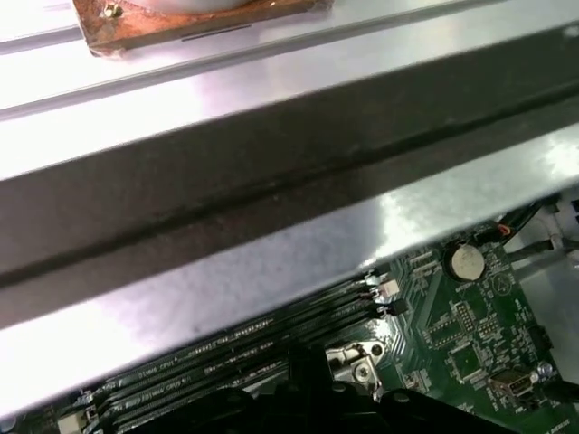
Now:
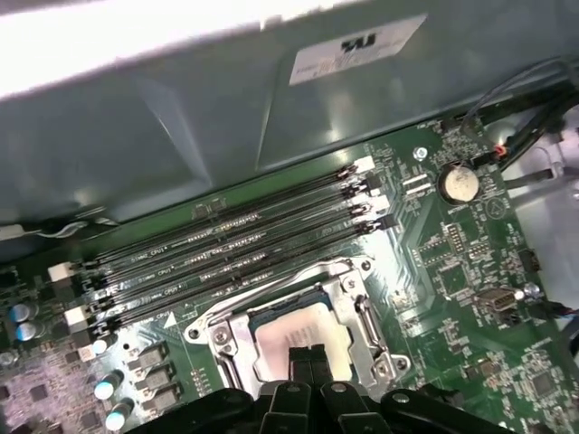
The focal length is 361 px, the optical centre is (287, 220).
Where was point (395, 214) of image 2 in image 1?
[404, 295]
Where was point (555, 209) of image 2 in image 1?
[557, 280]
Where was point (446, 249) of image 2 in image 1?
[456, 329]
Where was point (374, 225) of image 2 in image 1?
[384, 310]
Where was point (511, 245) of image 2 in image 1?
[520, 322]
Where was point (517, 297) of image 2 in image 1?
[532, 380]
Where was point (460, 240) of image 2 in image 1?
[470, 318]
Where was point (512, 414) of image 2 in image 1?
out of view
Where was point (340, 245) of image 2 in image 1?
[350, 329]
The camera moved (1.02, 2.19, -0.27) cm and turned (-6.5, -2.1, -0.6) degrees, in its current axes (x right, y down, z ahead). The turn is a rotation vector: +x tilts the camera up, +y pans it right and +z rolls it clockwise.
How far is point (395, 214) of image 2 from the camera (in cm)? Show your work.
Match in image 1: (404, 295)
Lens distortion: small
Corrected for the turn = (404, 295) rotated by (6.5, 2.1, 0.6) degrees = (416, 255)
Parallax in y = 255 - 214 = 41 px
Pixels from centre = 255 - 220 = 35 px
Depth = (focal length · move down - pixels from centre · move ahead) / parallax = (361 · 2.19 - 35 · (-0.27)) / 41 = (790.59 - (-9.45)) / 41 = 800.04 / 41 = 19.5 cm
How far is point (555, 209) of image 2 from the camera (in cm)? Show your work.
Match in image 1: (557, 280)
Lens distortion: small
Corrected for the turn = (557, 280) rotated by (6.5, 2.1, 0.6) degrees = (574, 243)
Parallax in y = 243 - 209 = 34 px
Pixels from centre = 243 - 220 = 23 px
Depth = (focal length · move down - pixels from centre · move ahead) / parallax = (361 · 2.19 - 23 · (-0.27)) / 34 = (790.59 - (-6.21)) / 34 = 796.8 / 34 = 23.4 cm
